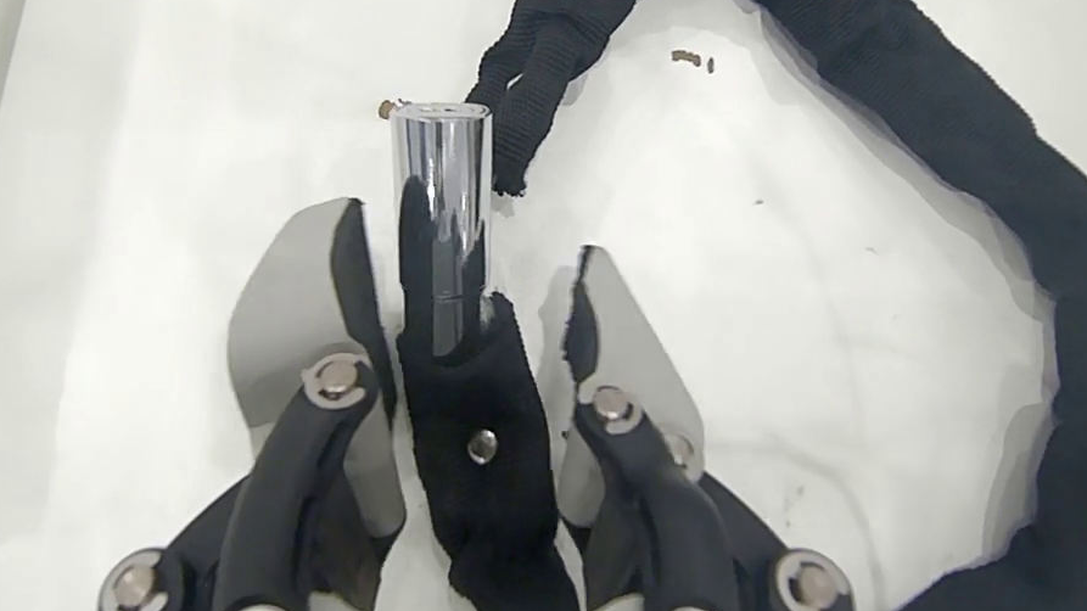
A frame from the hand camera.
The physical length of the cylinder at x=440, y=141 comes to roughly 4.8 cm.
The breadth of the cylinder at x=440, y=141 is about 1.7 cm.
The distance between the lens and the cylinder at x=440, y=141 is 10.4 cm.
